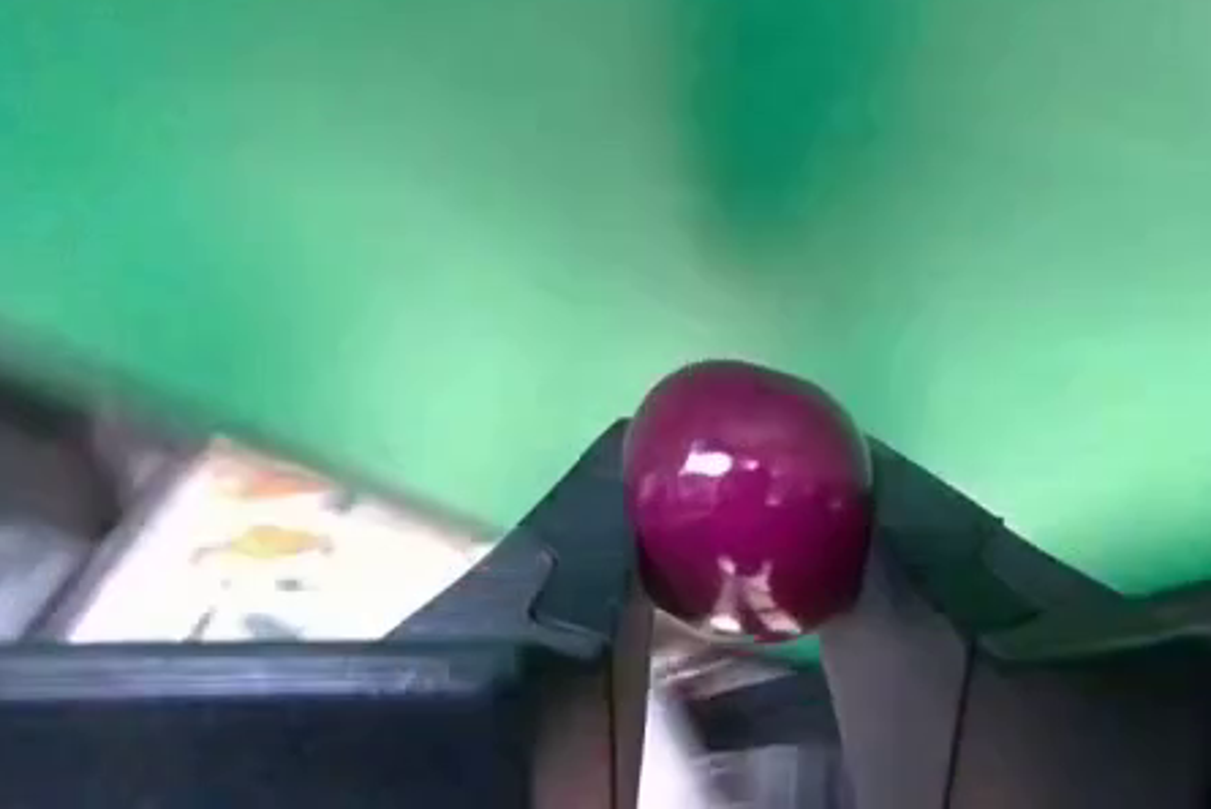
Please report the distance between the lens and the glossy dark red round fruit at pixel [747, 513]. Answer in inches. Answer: 3.1
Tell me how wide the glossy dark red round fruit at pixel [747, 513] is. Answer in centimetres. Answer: 2.2
